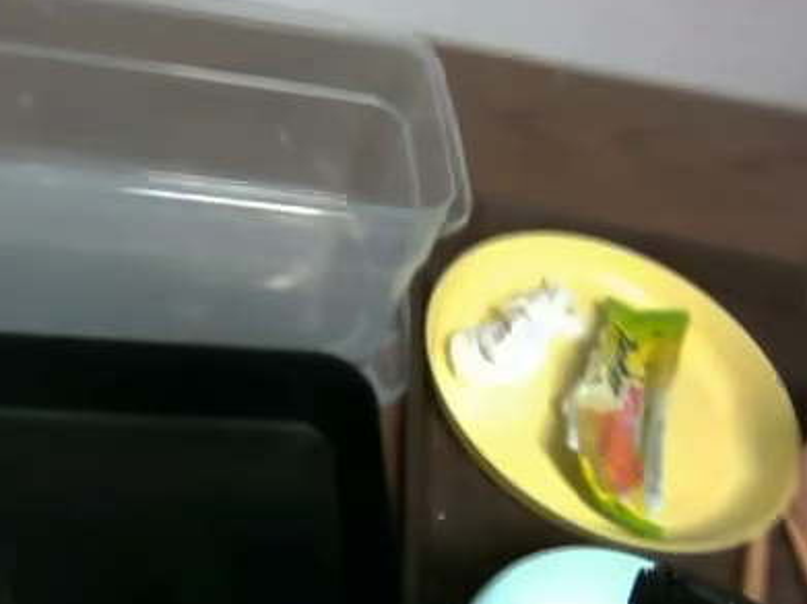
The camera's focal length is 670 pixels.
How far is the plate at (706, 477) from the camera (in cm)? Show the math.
True span ≈ 18.3 cm
Opposite edges: (440, 281), (783, 509)
Span in pixels = sqrt((783 - 440)^2 + (509 - 281)^2) = 412 px
Depth = focal length * true span / span in pixels = 670 * 18.3 / 412 = 29.8 cm
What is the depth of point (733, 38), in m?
0.532
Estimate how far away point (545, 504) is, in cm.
28.0
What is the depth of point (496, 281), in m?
0.353
